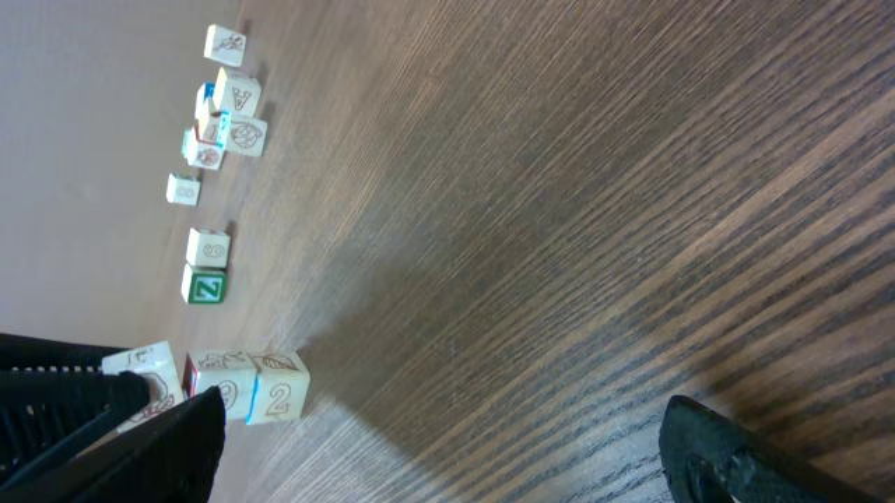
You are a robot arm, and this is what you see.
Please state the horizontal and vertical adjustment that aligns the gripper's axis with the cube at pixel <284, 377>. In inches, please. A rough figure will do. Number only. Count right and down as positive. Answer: [-4, 4]
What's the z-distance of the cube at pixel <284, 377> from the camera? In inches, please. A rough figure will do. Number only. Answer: 10
